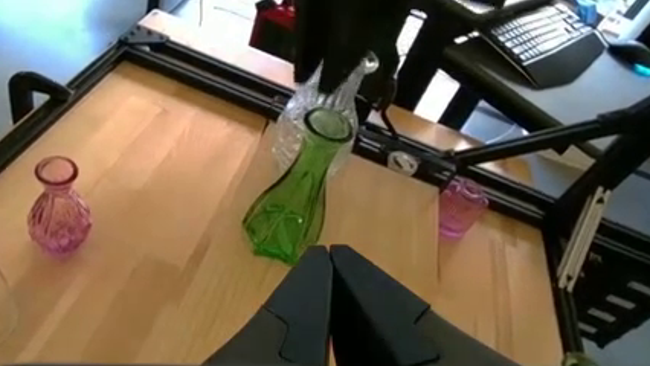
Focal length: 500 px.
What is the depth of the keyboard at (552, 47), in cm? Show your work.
Real size: about 17.8 cm
Edge pixels: (522, 15), (578, 75)
Size in pixels = sqrt((578 - 522)^2 + (75 - 15)^2) = 82 px
Distance = focal length * real size / size in pixels = 500 * 17.8 / 82 = 108.5 cm
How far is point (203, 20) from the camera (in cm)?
257.1
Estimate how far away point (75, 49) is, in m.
2.148
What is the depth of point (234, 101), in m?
0.777
